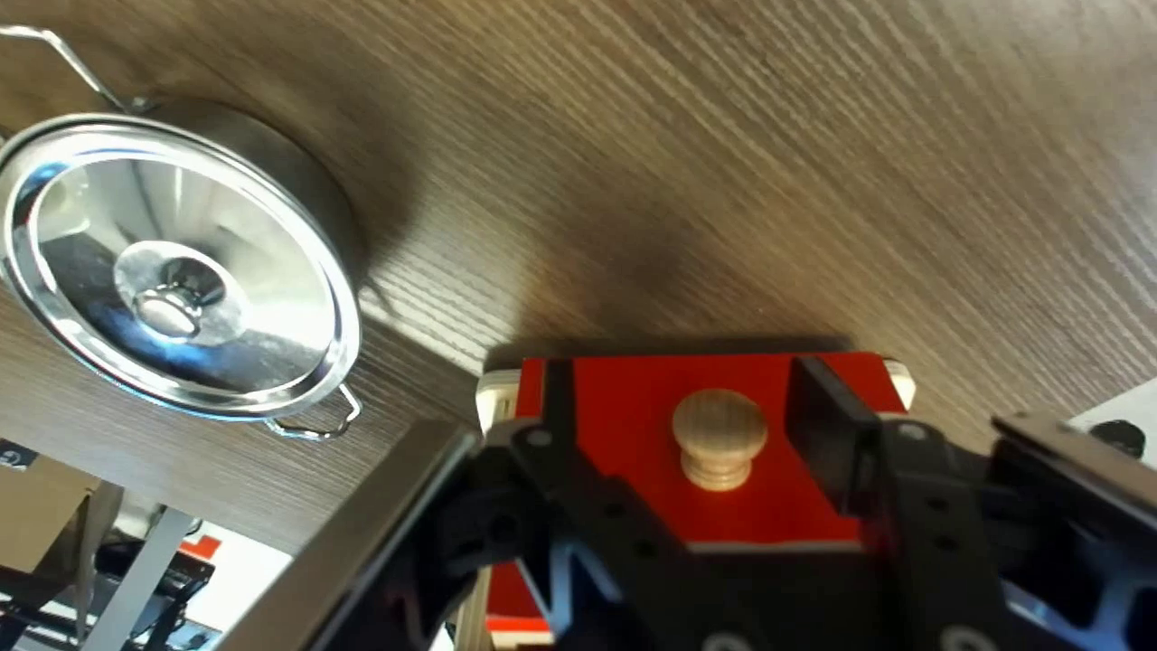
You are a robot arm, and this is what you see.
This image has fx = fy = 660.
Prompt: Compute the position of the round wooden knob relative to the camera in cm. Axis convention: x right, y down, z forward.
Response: (3.8, 2.7, 17.8)

